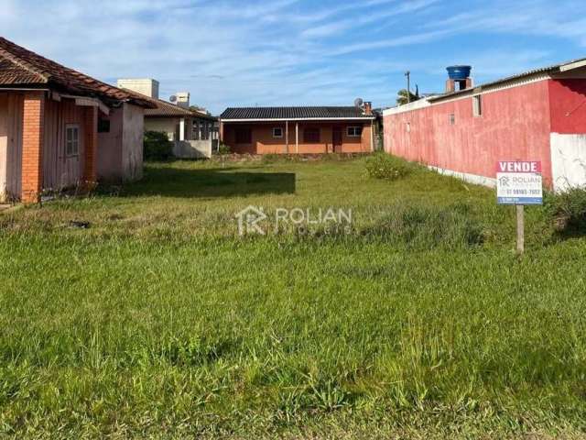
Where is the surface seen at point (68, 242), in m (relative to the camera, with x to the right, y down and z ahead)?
(-3.18, 0.32, 7.33)

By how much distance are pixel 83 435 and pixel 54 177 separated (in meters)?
11.2

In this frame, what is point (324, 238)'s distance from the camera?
7.49 m

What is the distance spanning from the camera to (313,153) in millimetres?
33375

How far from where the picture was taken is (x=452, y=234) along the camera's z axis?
7383 mm

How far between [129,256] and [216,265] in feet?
4.34

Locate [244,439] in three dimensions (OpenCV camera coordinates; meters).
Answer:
(-0.26, 1.14, 2.70)

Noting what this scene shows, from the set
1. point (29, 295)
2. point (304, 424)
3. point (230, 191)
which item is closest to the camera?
point (304, 424)

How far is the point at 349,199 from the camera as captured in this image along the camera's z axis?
39.3 ft

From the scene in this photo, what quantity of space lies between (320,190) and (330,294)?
9.56 m

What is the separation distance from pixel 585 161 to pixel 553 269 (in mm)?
5609

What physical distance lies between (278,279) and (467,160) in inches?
509

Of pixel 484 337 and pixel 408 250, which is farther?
pixel 408 250

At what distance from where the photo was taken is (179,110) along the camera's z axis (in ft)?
110

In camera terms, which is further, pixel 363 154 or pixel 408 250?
pixel 363 154

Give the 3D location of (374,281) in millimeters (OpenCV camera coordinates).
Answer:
(850, 649, 5438)

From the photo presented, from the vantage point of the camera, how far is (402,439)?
2.70m

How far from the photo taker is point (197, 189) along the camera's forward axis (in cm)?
1514

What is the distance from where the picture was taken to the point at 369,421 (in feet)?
9.36

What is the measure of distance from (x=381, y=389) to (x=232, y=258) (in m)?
3.61

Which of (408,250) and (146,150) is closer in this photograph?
(408,250)

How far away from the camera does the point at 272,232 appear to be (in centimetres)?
769

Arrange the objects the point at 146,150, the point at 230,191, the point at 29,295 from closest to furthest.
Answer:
the point at 29,295
the point at 230,191
the point at 146,150
